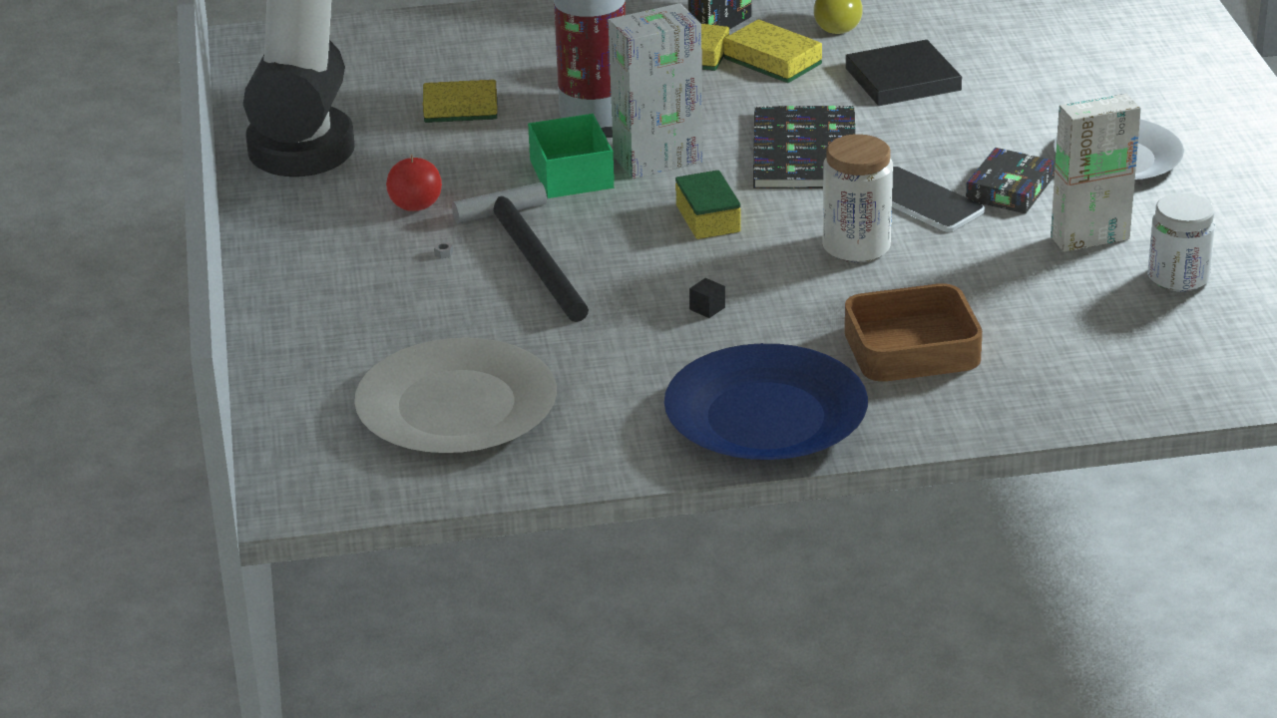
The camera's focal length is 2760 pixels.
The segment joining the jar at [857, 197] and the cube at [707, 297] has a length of 0.21 meters.
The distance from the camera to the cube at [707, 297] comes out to 3.07 meters.
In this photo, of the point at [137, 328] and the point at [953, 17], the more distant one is the point at [137, 328].
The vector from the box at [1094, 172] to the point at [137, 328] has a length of 1.87 meters.
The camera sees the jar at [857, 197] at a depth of 3.12 meters.
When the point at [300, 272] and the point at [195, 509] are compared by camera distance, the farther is the point at [195, 509].
